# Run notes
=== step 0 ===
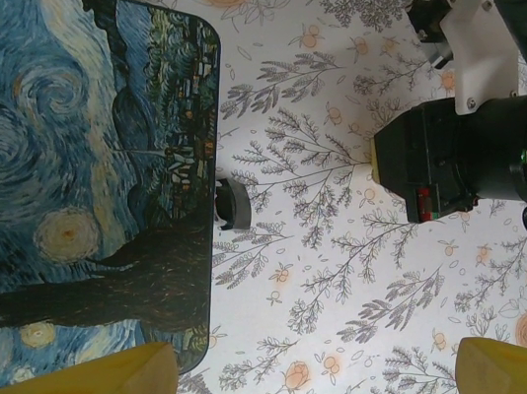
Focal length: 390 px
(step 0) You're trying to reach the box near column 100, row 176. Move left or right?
Left
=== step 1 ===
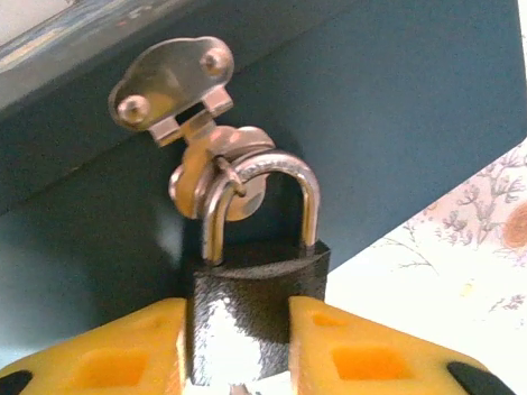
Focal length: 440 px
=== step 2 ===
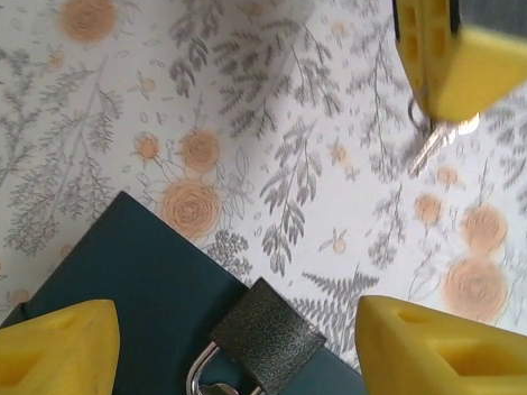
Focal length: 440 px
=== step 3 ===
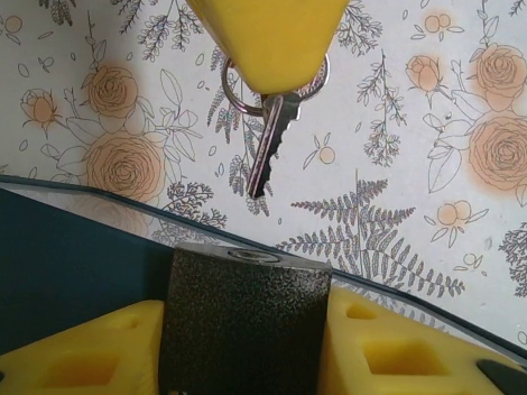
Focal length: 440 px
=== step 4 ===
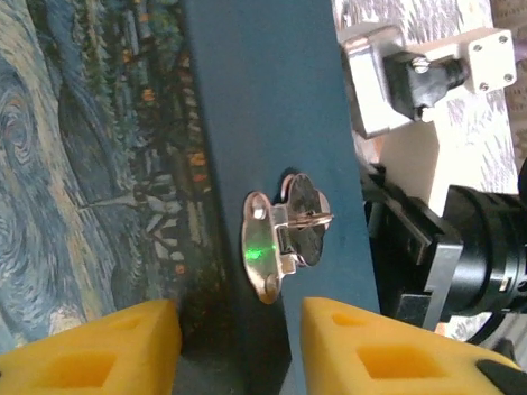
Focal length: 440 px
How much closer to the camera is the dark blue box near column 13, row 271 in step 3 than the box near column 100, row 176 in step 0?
6.7 centimetres
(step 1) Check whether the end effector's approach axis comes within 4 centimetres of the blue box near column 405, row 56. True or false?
False
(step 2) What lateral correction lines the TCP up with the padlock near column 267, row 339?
1.1 centimetres to the right
